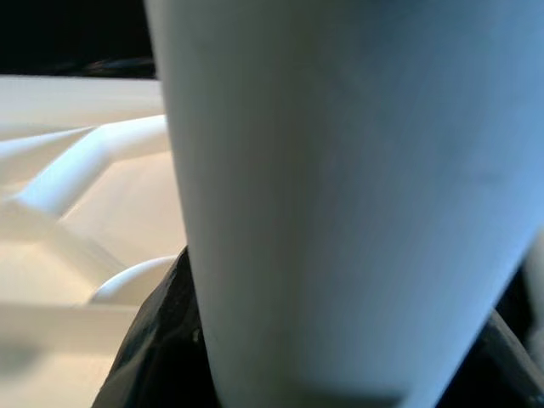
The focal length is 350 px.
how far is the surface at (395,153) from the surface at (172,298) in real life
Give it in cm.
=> 4.7 centimetres
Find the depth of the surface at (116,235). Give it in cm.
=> 17.5 centimetres
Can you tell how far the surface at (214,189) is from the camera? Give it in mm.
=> 51 millimetres
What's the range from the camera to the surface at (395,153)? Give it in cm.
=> 4.1 centimetres
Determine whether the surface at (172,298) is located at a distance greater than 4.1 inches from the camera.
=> no
